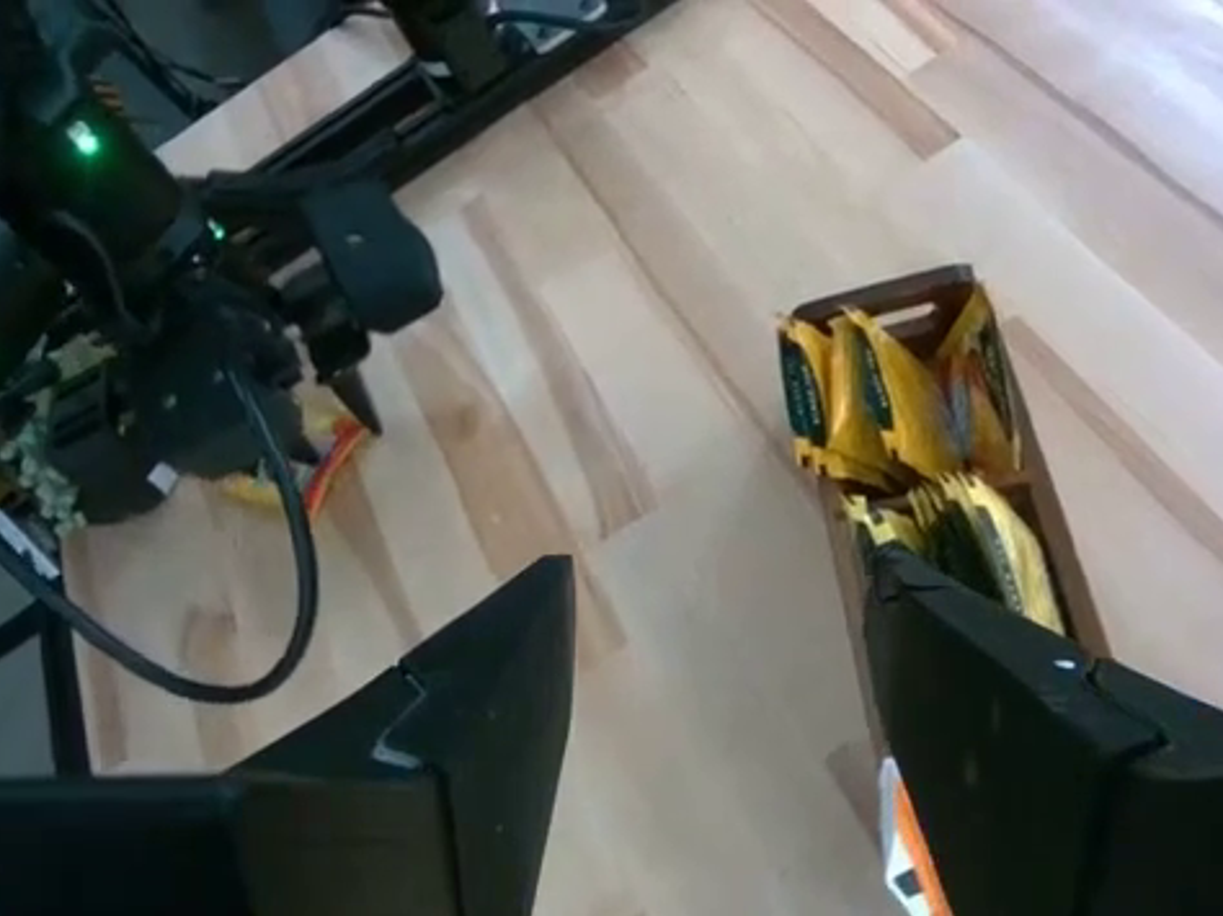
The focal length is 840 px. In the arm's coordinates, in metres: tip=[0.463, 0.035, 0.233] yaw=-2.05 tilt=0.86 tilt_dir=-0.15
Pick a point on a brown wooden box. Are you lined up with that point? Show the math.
Brown wooden box: pixel (914, 303)
Going straight down, the gripper lands at: (913, 763)
Offset right in the picture ~ 0.026 m
Offset up in the picture ~ 0.156 m
Picture right, in the arm's axes = (cos(yaw), sin(yaw)) = (cos(-2.05), sin(-2.05)) = (-0.461, -0.887)
Picture up, in the arm's axes = (-sin(yaw), cos(yaw)) = (0.887, -0.461)
Move = offset right * picture right + offset up * picture up = 0.026 * (-0.461, -0.887) + 0.156 * (0.887, -0.461) = (0.126, -0.095) m
Target = tip + move = (0.463, 0.035) + (0.126, -0.095) = (0.589, -0.060) m
Distance to move = sqrt(0.126**2 + (-0.095)**2) = 0.158 m
Lined up (within 0.02 m)? 0.158 >= 0.02, so no
